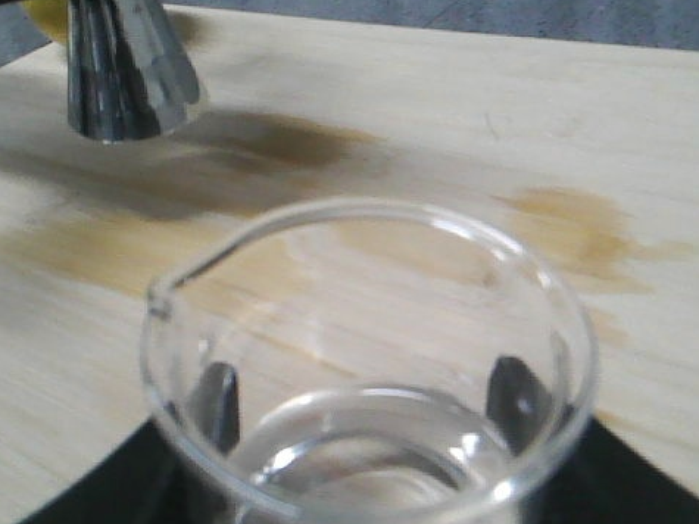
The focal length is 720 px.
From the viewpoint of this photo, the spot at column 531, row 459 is 9.7 cm away.
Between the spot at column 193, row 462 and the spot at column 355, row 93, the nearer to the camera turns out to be the spot at column 193, row 462.
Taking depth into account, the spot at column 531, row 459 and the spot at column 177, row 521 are 4.5 cm apart.
